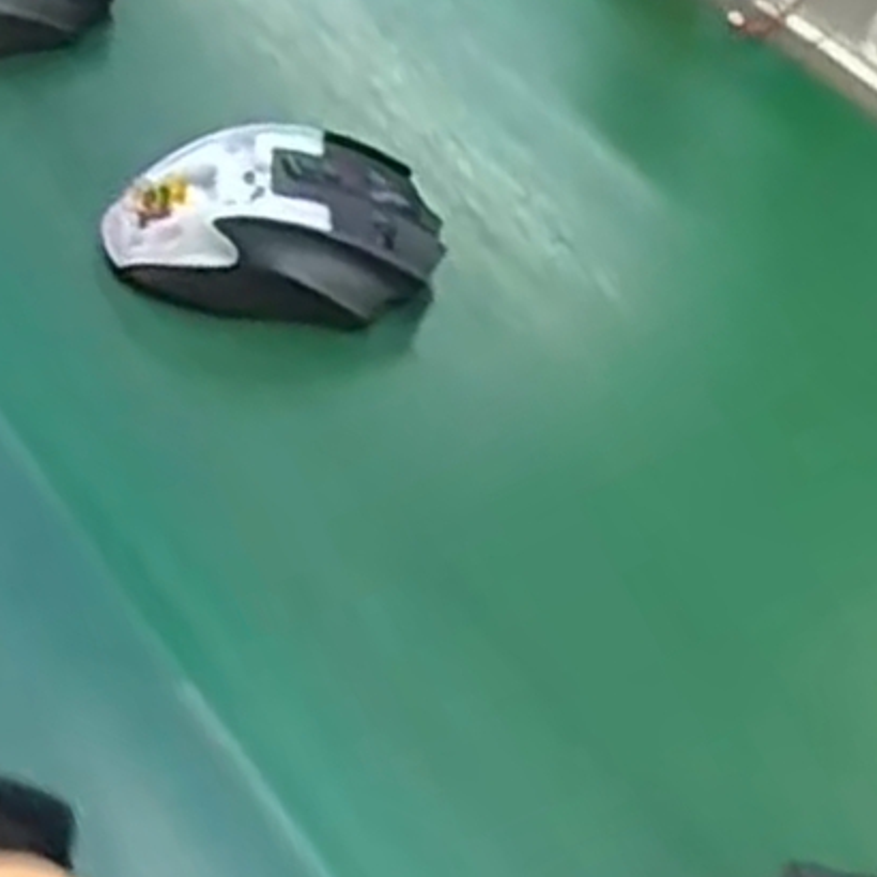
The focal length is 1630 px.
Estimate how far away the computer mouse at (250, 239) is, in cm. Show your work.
Edge pixels: (103, 214), (444, 253)
Physical span ≈ 12.3 cm
Span in pixels = √((444 - 103)² + (253 - 214)²) = 343 px
Depth = focal length · physical span / span in pixels = 1630 · 12.3 / 343 = 58.5 cm
